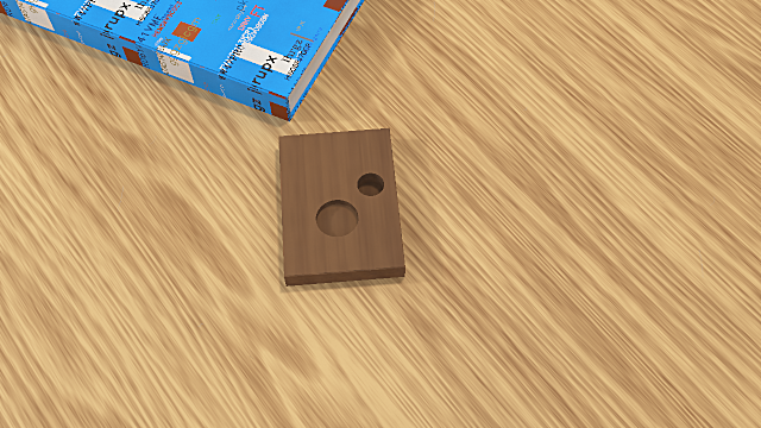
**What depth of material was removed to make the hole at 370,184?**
0.3 inches

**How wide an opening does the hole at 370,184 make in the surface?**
0.5 inches

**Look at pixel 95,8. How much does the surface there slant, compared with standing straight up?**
90 deg

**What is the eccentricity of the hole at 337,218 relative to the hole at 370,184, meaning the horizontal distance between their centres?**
1.0 inches

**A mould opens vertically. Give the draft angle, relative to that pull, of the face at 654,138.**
90 deg

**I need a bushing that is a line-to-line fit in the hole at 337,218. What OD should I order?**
0.8 inches

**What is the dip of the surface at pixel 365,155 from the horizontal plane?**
0 deg

